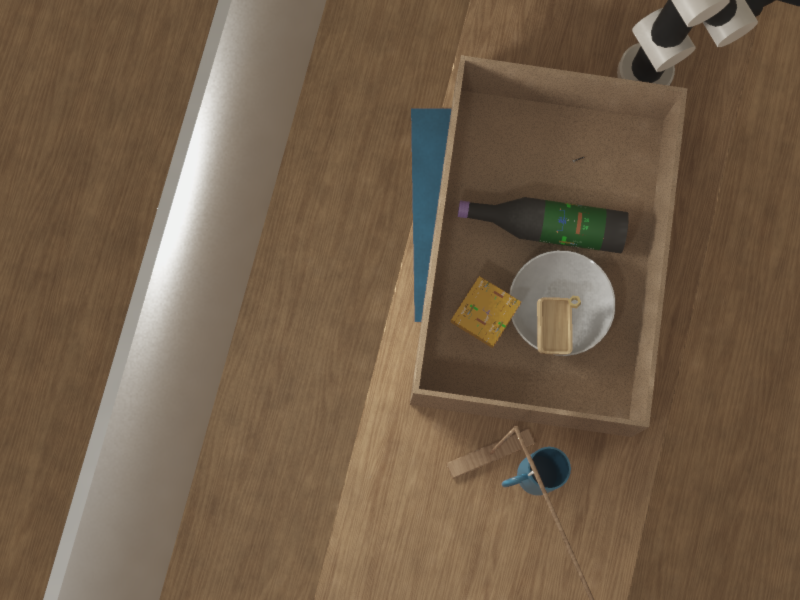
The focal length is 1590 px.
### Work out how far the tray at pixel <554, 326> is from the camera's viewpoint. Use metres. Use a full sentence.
From where the picture was taken, the tray at pixel <554, 326> is about 2.79 m away.

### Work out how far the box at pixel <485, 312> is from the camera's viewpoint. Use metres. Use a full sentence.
From where the picture was taken, the box at pixel <485, 312> is about 2.79 m away.

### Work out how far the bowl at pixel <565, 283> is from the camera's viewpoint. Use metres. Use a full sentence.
From where the picture was taken, the bowl at pixel <565, 283> is about 2.87 m away.

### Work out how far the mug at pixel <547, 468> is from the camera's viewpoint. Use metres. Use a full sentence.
From where the picture was taken, the mug at pixel <547, 468> is about 2.56 m away.

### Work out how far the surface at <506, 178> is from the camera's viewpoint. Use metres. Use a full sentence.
From where the picture was taken, the surface at <506, 178> is about 2.91 m away.

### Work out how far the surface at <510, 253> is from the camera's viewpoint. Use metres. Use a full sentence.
From where the picture was taken, the surface at <510, 253> is about 2.88 m away.

